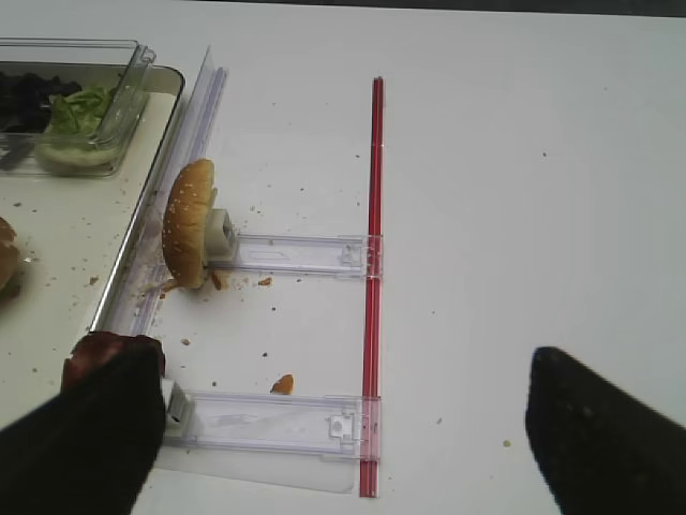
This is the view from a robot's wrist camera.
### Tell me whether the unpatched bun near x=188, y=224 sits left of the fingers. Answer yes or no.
Yes.

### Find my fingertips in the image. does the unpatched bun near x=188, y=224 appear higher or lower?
Higher.

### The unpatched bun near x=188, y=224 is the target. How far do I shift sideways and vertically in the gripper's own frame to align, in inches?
Left by 3.9 in, down by 1.6 in.

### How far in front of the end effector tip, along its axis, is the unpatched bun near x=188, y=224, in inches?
8.6 in.

